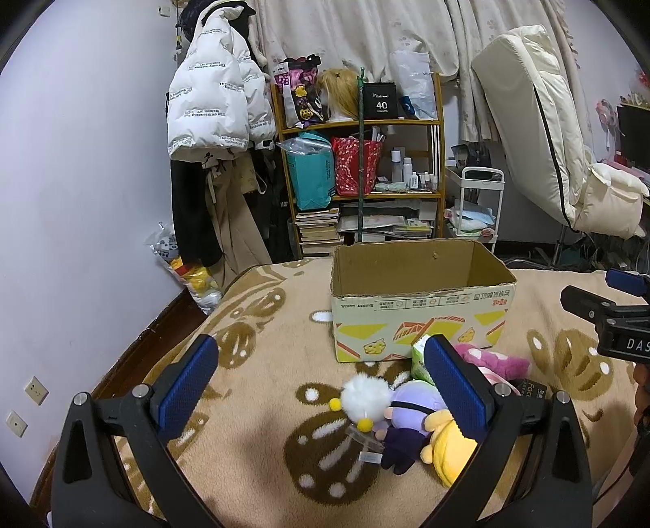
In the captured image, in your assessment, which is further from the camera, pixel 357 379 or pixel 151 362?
pixel 151 362

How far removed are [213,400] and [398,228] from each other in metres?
1.016

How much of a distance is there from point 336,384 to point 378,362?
2.60 inches

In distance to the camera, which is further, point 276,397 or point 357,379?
point 276,397

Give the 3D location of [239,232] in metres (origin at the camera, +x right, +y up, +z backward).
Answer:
(-0.368, 0.146, -1.075)

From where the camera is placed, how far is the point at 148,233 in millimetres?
930

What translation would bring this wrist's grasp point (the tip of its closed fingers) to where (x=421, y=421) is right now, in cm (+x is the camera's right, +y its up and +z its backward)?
(10.0, -12.0, -6.7)

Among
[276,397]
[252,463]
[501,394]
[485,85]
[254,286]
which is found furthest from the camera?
[485,85]

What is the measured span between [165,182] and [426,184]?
1232mm

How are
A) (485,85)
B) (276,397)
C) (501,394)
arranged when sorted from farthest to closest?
(485,85) > (276,397) > (501,394)

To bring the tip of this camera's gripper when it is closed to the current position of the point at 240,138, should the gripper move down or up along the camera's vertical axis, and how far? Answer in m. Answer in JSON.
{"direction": "up", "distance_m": 0.452}

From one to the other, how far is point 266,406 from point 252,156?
3.498ft

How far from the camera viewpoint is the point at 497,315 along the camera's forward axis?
26.5cm

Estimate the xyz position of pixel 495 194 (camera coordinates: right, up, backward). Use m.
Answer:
(0.920, 0.373, -1.058)

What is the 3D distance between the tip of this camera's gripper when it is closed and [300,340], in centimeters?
25.3

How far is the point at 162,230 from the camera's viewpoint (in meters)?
0.989

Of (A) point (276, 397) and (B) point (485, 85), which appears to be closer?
(A) point (276, 397)

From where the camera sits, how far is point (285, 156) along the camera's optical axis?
0.968 m

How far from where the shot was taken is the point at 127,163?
77.1 centimetres

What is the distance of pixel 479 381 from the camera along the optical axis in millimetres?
67

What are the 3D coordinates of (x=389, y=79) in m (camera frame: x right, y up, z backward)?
(0.298, 0.815, -0.848)

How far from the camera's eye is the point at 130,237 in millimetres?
841

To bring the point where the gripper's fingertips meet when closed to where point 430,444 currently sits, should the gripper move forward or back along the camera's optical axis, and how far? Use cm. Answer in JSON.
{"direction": "forward", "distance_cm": 4.1}

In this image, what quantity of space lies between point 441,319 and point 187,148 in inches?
30.15

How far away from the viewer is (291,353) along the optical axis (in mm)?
349

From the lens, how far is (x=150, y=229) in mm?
939

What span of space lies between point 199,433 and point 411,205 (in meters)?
1.137
